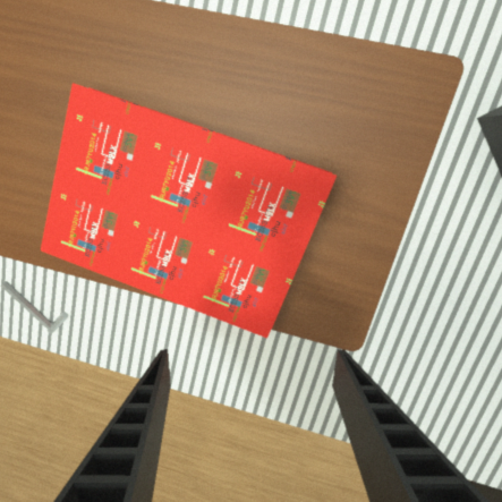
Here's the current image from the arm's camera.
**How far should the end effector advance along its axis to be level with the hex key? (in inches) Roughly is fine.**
8 in more.

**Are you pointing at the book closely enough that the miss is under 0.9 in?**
No

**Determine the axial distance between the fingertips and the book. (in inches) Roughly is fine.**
6 in more.

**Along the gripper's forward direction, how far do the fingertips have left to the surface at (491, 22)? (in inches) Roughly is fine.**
About 7 in, forward only.

